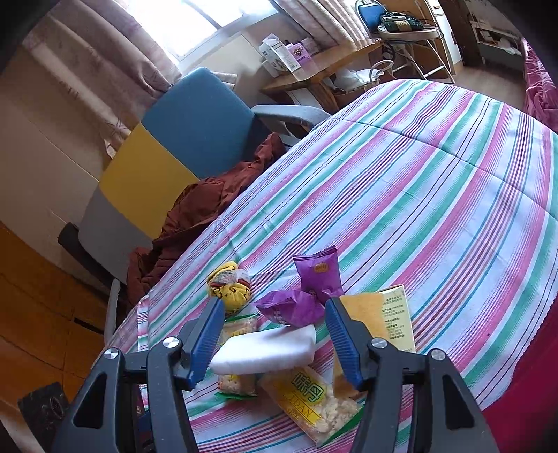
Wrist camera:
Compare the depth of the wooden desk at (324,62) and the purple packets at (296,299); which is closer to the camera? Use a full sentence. Comparing the wooden desk at (324,62) and the purple packets at (296,299), the smaller distance from the camera belongs to the purple packets.
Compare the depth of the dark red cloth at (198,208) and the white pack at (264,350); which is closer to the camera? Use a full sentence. Comparing the dark red cloth at (198,208) and the white pack at (264,350), the smaller distance from the camera belongs to the white pack.
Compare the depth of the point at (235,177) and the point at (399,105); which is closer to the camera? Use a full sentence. Comparing the point at (235,177) and the point at (399,105), the smaller distance from the camera belongs to the point at (399,105).
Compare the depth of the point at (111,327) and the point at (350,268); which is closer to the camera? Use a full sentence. Comparing the point at (111,327) and the point at (350,268), the smaller distance from the camera belongs to the point at (350,268).
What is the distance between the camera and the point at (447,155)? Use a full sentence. The depth of the point at (447,155) is 7.7 in.
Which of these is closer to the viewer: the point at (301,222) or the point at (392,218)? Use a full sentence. Of the point at (301,222) and the point at (392,218), the camera is closer to the point at (392,218).
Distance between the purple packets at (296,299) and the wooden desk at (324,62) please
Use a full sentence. As the crow flies, the purple packets at (296,299) to the wooden desk at (324,62) is 37.5 in.
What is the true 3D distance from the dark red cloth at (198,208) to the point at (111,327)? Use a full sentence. Between the dark red cloth at (198,208) and the point at (111,327), the distance is 30.3 in.
